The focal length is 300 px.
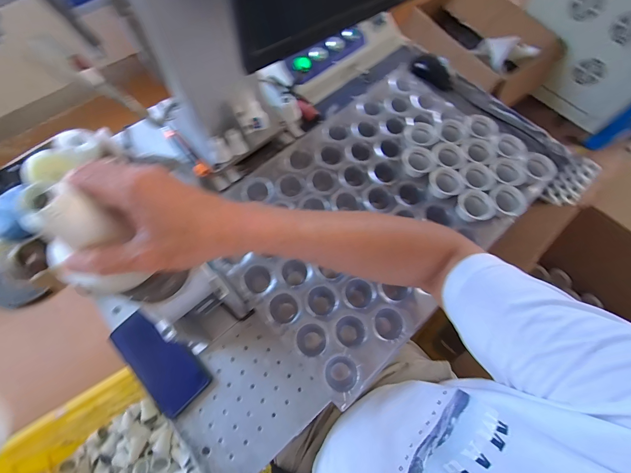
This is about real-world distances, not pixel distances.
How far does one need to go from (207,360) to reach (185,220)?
317mm

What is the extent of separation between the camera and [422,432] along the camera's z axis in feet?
1.045

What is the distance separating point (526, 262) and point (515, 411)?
2.497 ft

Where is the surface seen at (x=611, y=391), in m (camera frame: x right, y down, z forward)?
(0.199, 0.104, 0.202)

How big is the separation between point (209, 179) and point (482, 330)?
0.469 meters

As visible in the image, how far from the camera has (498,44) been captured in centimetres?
130.8

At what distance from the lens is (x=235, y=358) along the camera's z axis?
46.0 centimetres

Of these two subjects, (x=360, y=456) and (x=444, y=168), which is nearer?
(x=360, y=456)

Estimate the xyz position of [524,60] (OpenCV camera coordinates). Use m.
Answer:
(1.025, -0.866, 1.475)

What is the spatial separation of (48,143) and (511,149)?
2.674ft

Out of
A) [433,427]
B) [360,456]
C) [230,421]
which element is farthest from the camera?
[230,421]

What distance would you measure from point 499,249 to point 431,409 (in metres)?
0.717

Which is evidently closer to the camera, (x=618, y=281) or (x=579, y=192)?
(x=618, y=281)

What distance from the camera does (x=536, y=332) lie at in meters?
0.241

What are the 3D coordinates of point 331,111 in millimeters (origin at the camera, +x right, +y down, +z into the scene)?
(34, -275, 661)

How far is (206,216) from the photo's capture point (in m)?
0.225

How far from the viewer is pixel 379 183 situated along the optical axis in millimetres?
522

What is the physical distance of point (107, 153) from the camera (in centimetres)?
55.8

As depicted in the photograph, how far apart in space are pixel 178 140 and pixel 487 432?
59.0cm

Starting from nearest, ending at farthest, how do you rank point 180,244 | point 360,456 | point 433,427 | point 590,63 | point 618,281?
point 180,244, point 433,427, point 360,456, point 618,281, point 590,63

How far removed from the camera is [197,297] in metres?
0.358

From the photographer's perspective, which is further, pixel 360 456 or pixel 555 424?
pixel 360 456

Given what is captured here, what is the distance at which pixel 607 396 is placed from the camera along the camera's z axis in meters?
0.202
